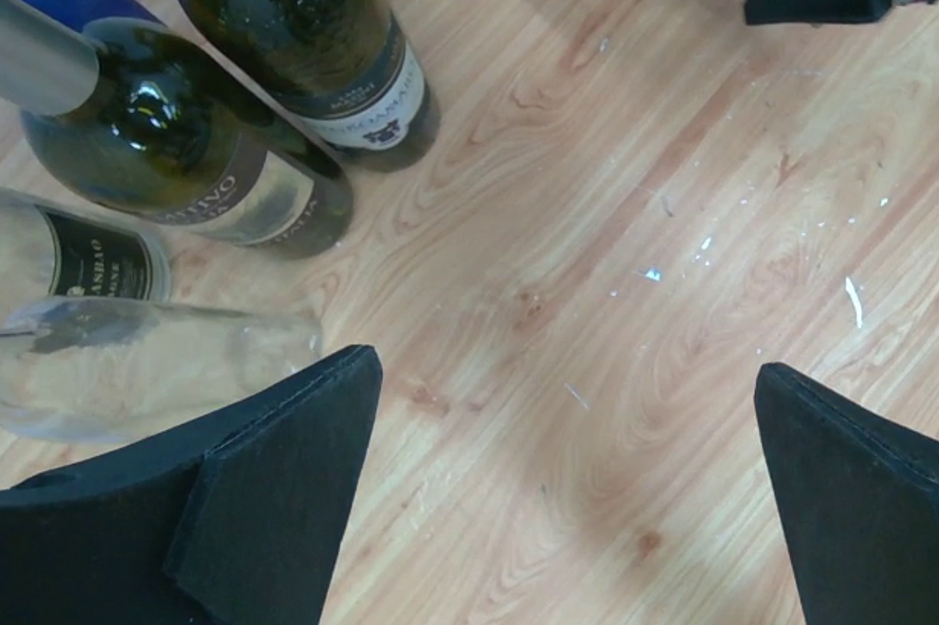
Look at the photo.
[request] For the next grasp on the wine bottle at 6,250, shift left or shift right?
[reply] Left
[request] Could you estimate how far the label at 369,110 is from the fingertips of the gripper?
[reply] 21.9 cm
[request] What forward advance puts the fingertips level with the wine bottle at 6,250?
[reply] 11.4 cm
